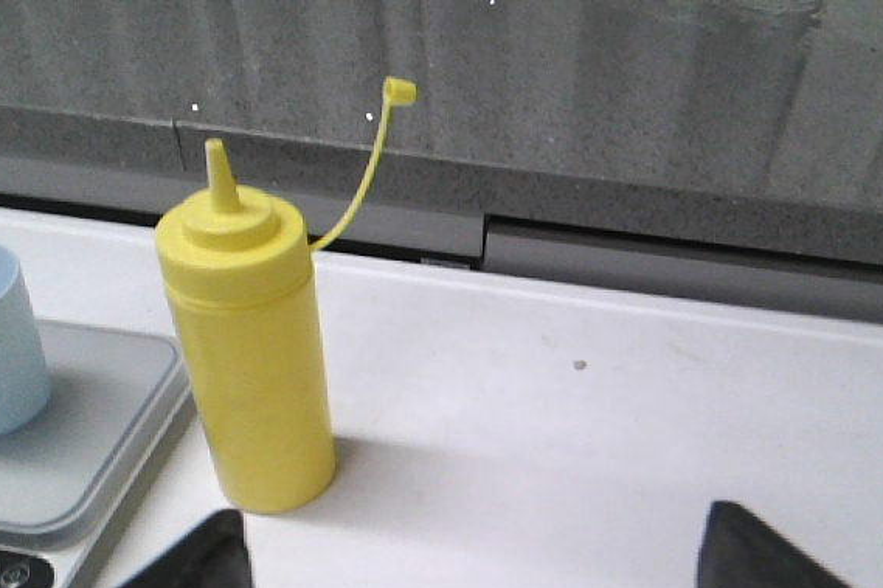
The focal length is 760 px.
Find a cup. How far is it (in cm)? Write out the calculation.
Position in the image: (16, 371)
Opposite edges: (17, 259), (17, 427)
Size in the image = 427 - 259 = 168 px
True size ≈ 8.7 cm
Distance = focal length · true size / size in the image = 760 · 8.7 / 168 = 39.4 cm
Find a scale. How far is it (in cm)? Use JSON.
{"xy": [61, 477], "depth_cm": 37.6}
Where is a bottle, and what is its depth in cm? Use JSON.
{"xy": [233, 247], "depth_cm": 30.3}
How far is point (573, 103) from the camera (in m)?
0.605
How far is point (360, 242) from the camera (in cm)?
60.3
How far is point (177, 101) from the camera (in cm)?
56.9
